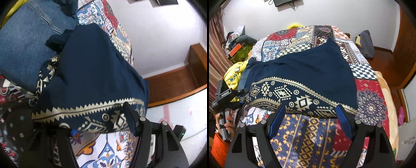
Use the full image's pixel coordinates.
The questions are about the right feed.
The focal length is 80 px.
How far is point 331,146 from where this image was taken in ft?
0.411

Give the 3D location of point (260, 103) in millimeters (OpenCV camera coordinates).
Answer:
(-134, 46, 186)

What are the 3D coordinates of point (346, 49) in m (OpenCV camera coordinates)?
(0.195, -0.198, 0.365)

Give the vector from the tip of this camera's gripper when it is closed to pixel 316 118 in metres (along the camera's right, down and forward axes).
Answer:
(0.014, 0.037, 0.041)

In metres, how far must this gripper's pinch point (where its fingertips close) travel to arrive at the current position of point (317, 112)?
0.042

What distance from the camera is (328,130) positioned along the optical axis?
14.9cm

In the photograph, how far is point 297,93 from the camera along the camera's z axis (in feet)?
0.565

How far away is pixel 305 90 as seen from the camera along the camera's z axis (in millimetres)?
175

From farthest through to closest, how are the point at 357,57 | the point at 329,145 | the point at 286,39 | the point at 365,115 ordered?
the point at 286,39 > the point at 357,57 > the point at 365,115 > the point at 329,145

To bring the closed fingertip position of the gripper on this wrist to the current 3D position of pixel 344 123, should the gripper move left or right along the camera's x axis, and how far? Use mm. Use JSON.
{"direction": "right", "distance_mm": 39}

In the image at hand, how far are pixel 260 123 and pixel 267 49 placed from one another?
1.781 feet

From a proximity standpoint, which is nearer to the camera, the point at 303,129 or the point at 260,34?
the point at 303,129

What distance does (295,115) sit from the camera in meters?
0.175

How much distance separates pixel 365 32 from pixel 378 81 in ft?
3.912

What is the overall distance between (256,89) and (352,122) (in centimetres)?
23.9

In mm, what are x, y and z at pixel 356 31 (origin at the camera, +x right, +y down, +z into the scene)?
(784, -920, 945)

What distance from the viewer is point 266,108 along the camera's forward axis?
0.189 metres

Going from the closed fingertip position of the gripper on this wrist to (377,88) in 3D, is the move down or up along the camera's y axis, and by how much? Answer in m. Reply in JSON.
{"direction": "up", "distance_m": 0.030}

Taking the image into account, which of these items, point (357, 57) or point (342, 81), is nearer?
point (342, 81)

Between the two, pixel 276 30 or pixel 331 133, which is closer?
pixel 331 133

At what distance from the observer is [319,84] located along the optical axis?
0.636 ft

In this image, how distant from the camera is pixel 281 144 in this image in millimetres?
129

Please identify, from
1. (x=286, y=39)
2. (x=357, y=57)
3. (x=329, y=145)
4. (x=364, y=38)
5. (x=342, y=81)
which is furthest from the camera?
(x=364, y=38)

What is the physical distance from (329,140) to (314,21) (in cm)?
135.7

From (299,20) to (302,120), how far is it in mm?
1331

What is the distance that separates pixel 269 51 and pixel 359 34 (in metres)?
1.337

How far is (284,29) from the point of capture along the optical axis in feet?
1.775
